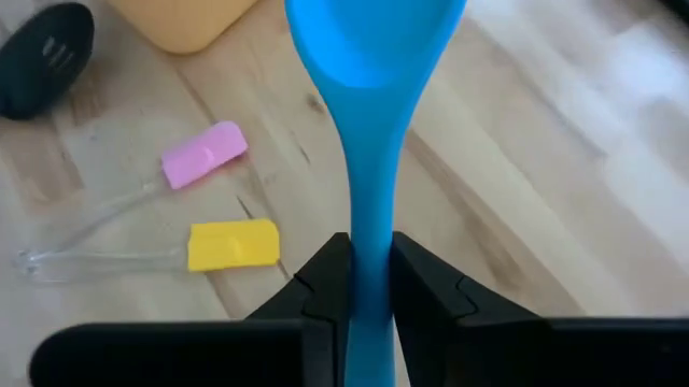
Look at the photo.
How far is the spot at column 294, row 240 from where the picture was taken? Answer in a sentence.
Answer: I'd estimate 0.234 metres.
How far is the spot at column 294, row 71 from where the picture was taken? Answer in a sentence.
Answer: I'd estimate 0.266 metres.
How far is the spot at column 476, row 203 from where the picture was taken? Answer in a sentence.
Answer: I'd estimate 0.239 metres.
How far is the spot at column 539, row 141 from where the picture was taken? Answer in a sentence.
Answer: I'd estimate 0.250 metres.
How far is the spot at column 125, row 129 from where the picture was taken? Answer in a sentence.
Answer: I'd estimate 0.257 metres.
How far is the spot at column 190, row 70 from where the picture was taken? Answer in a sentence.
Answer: I'd estimate 0.269 metres.
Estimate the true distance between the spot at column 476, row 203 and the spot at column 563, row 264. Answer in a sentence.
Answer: The distance is about 0.068 metres.
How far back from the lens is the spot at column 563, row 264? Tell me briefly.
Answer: 0.229 metres or so.
